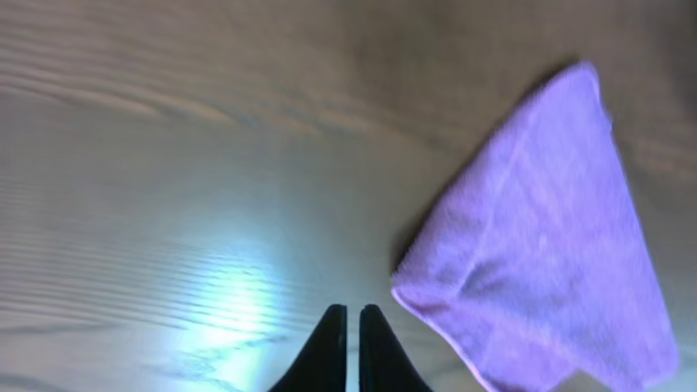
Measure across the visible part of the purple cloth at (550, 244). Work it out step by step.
True span ≈ 23.5 cm
Endpoints: (393, 290), (637, 219)
Span in pixels = √((637 − 393)² + (290 − 219)²) = 254 px
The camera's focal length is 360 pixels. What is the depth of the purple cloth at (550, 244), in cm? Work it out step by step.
Depth = focal length × true span / span in pixels = 360 × 23.5 / 254 = 33.3 cm
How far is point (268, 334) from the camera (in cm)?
31.1
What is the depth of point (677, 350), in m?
0.349
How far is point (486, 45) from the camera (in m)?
0.305
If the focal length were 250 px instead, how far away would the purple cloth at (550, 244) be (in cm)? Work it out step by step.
Depth = focal length × true span / span in pixels = 250 × 23.5 / 254 = 23.1 cm
